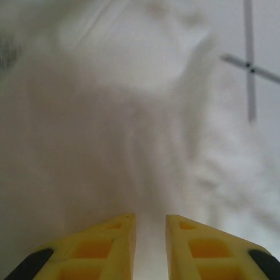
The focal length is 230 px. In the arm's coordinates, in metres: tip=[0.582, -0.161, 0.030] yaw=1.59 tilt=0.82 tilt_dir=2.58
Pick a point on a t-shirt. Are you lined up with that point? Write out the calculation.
T-shirt: pixel (107, 116)
Where the gripper would land, going straight down: (127, 219)
Offset right in the image ≈ -0.013 m
Offset up in the image ≈ 0.049 m
Image right, in the arm's axes = (cos(yaw), sin(yaw)) = (cos(1.59), sin(1.59)) = (-0.019, 1.000)
Image up, in the arm's axes = (-sin(yaw), cos(yaw)) = (-1.000, -0.019)
Move = offset right * image right + offset up * image up = -0.013 * (-0.019, 1.000) + 0.049 * (-1.000, -0.019) = (-0.049, -0.014) m
New position = tip + move = (0.582, -0.161) + (-0.049, -0.014) = (0.533, -0.175) m
Length of the move = sqrt((-0.049)^2 + (-0.014)^2) = 0.051 m
Lined up (within 0.02 m)? 0.051 >= 0.02, so no
